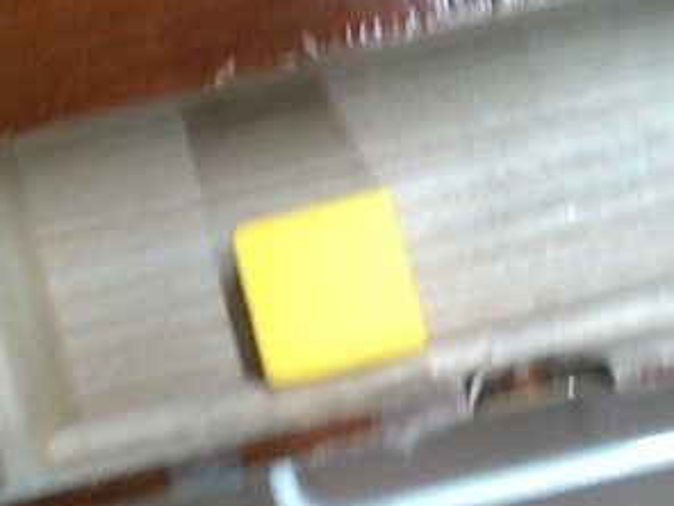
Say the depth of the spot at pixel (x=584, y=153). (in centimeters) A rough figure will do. roughly 31 centimetres
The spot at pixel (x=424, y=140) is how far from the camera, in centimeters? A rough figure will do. roughly 31 centimetres
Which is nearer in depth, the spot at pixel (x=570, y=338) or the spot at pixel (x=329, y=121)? the spot at pixel (x=570, y=338)
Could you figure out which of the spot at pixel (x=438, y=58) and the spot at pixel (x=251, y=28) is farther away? the spot at pixel (x=438, y=58)
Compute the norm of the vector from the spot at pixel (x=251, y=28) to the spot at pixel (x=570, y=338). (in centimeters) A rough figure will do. roughly 13 centimetres
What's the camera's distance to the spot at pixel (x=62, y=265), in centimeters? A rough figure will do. roughly 32 centimetres
